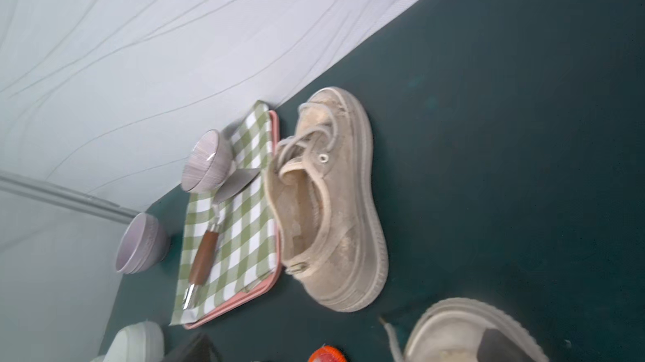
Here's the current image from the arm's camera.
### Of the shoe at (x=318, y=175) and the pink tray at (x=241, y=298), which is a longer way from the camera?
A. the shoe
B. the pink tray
B.

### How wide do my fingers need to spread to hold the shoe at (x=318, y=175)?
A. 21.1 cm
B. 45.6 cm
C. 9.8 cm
C.

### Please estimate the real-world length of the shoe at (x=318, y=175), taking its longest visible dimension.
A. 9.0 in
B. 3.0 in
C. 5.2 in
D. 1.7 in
A.

